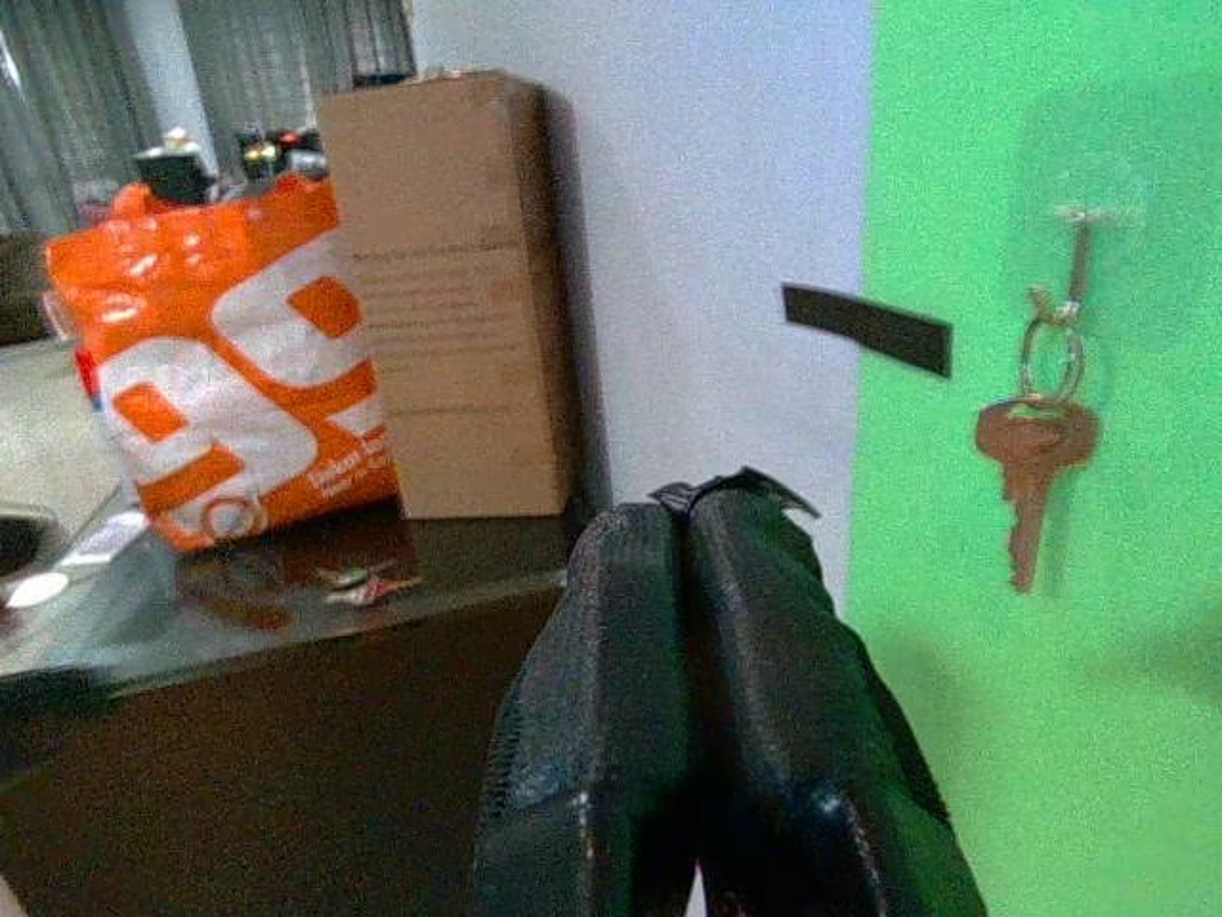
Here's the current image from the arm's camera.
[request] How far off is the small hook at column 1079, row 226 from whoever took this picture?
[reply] About 18.2 centimeters.
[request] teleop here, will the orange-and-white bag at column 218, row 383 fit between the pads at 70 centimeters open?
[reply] Yes.
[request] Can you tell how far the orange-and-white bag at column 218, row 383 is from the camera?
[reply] About 73.5 centimeters.
